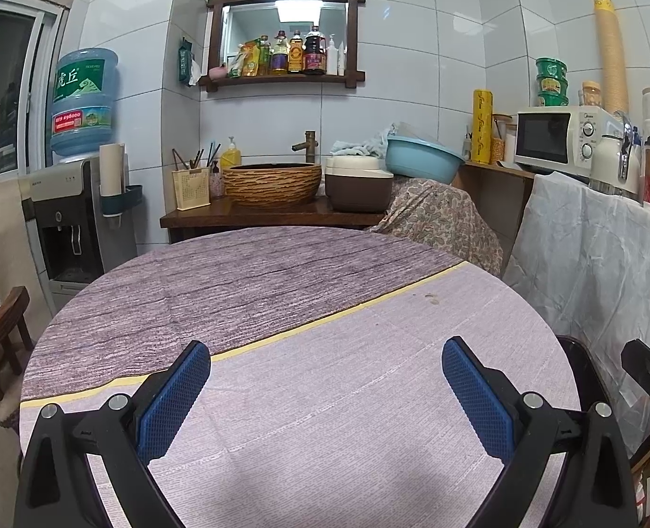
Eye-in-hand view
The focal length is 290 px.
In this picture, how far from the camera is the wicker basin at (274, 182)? ~93.0 cm
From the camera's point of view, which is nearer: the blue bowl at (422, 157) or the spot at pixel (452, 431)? The spot at pixel (452, 431)
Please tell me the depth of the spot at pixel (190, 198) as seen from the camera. ~102.7 cm
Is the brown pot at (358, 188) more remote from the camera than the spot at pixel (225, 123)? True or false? False
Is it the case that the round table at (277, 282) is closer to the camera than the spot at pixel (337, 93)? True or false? True
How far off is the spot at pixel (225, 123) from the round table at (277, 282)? ~109.6 cm
